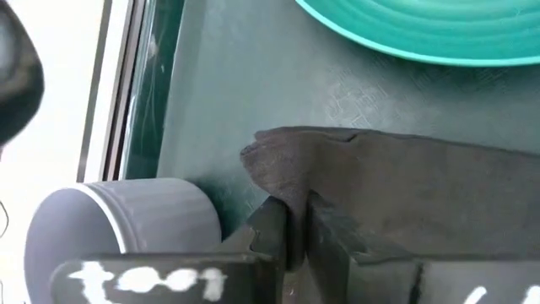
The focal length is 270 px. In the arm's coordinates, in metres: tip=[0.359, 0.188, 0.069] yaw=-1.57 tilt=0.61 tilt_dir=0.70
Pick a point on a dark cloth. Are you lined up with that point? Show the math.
Dark cloth: at (405, 182)
Spot straight below the gripper: (336, 195)
Gap right in the image ≈ 0.041 m
Gap up in the image ≈ 0.008 m
Image right, in the arm's axes = (cos(yaw), sin(yaw)) = (cos(-1.57), sin(-1.57)) = (0.001, -1.000)
Image up, in the arm's axes = (-sin(yaw), cos(yaw)) = (1.000, 0.001)
Move = gap right × image right + gap up × image up = 0.041 × (0.001, -1.000) + 0.008 × (1.000, 0.001) = (0.008, -0.041) m
New position = tip + move = (0.359, 0.188) + (0.008, -0.041) = (0.367, 0.147) m
Distance to move = √(0.008² + (-0.041)²) = 0.042 m
Lined up (within 0.02 m)? 0.042 ≥ 0.02, so no
